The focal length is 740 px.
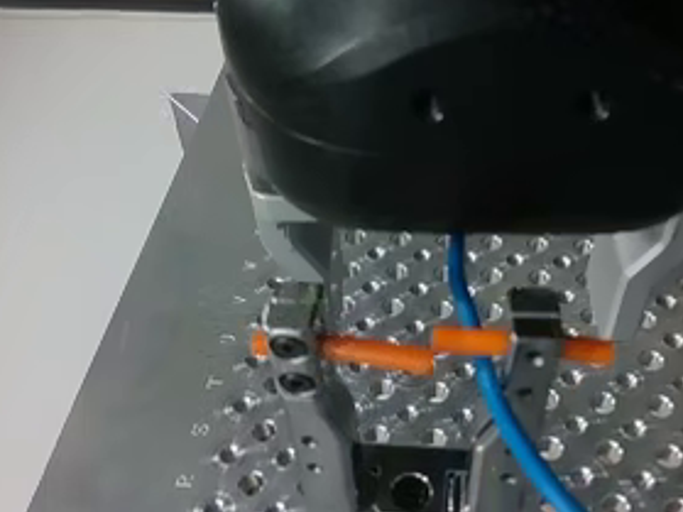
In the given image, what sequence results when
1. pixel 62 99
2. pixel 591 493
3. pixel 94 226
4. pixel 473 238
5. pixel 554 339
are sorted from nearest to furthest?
1. pixel 554 339
2. pixel 591 493
3. pixel 473 238
4. pixel 94 226
5. pixel 62 99

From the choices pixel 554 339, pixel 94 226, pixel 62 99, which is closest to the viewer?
pixel 554 339

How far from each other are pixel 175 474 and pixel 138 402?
35mm

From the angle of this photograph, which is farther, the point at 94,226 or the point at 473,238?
the point at 94,226

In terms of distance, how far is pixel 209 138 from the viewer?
38.9 cm

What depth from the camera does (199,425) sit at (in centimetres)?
27.1

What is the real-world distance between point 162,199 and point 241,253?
6.0 cm

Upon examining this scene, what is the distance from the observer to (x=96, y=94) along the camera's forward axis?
0.43 m

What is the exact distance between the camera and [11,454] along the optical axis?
0.27 m

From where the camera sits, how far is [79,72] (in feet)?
1.47

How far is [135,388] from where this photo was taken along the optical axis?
28.6cm

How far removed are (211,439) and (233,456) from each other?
10 millimetres

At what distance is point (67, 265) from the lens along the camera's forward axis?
33.5 cm

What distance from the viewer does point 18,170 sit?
384 millimetres

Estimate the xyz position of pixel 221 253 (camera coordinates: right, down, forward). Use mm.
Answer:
(-52, -1, 332)

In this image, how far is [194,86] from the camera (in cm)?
44.9

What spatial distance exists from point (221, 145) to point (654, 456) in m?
0.25

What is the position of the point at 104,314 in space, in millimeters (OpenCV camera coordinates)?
(-96, 24, 314)

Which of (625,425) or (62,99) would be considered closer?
(625,425)

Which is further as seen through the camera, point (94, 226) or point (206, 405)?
point (94, 226)

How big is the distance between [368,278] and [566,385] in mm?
94

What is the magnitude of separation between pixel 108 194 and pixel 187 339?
0.344 ft

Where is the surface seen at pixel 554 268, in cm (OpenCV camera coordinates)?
(9.0, 0.5, 30.9)
